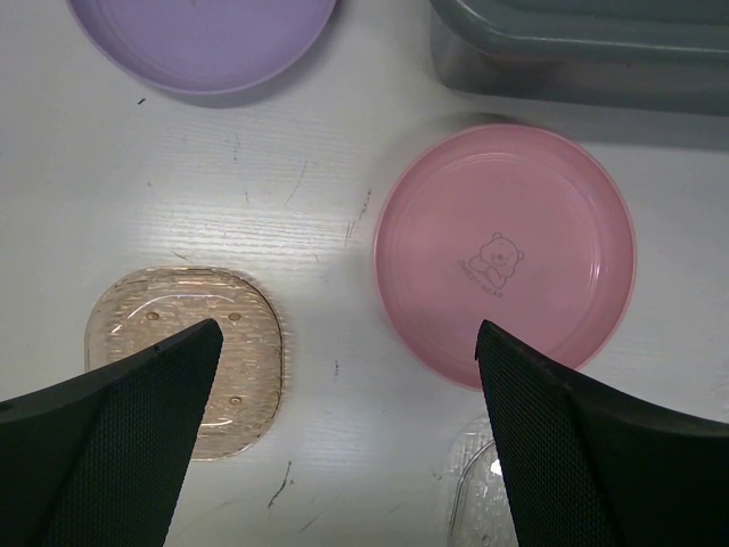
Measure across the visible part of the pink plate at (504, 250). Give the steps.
Physical size ≈ 19.6 cm
Edge pixels: (377, 278), (631, 226)
Size in pixels = √((631 - 377)² + (278 - 226)²) = 259 px
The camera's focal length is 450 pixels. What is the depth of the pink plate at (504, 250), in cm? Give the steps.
Depth = focal length × physical size / size in pixels = 450 × 19.6 / 259 = 34.1 cm
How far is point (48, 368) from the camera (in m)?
0.34
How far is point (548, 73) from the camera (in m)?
0.28
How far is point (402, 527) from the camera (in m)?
0.36
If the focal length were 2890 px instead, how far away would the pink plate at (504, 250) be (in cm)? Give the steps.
Depth = focal length × physical size / size in pixels = 2890 × 19.6 / 259 = 218.7 cm
